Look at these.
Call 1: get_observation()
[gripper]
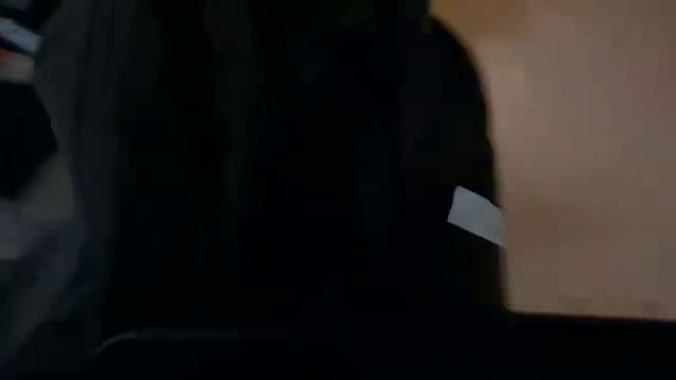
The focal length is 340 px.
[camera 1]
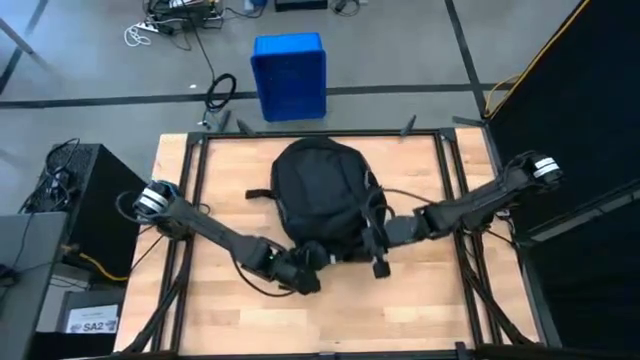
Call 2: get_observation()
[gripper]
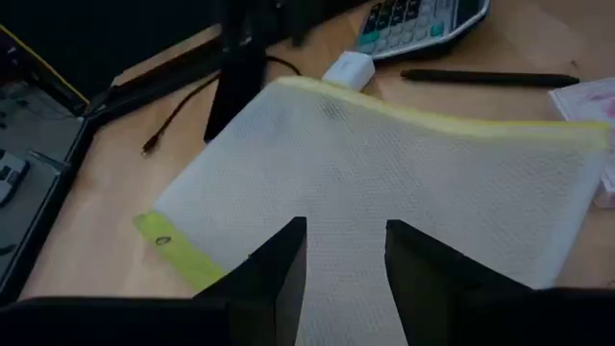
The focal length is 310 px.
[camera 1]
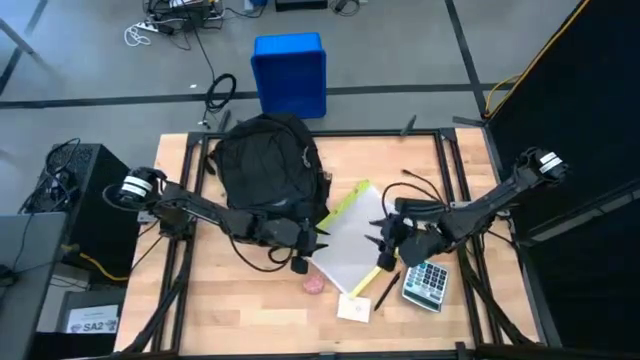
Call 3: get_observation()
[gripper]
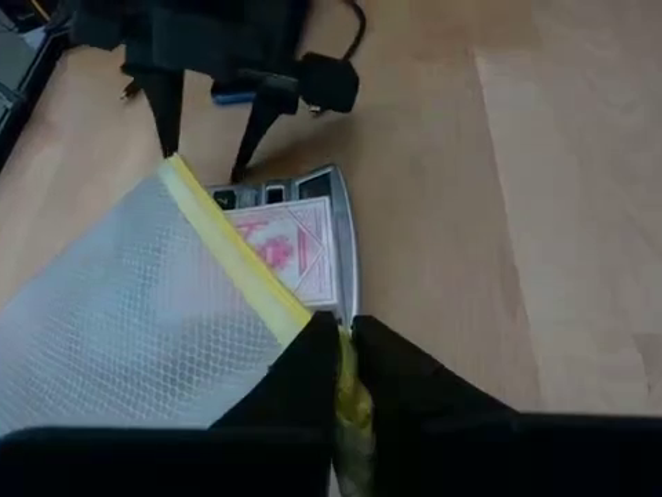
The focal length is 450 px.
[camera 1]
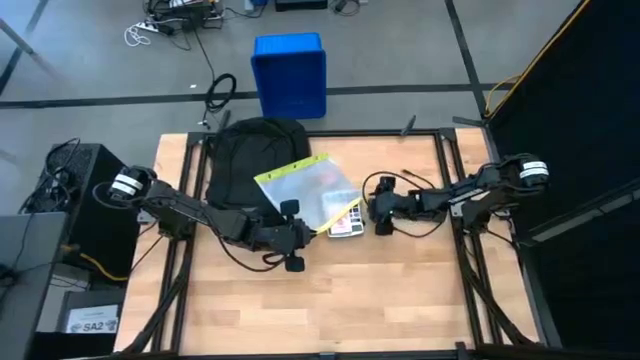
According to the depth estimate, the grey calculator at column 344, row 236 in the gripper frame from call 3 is 27.8 cm from the camera.
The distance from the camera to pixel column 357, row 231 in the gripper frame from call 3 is 29.1 cm.
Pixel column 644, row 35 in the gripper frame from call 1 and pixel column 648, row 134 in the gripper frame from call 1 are 8.3 cm apart.
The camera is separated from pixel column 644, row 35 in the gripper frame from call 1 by 24.6 cm.
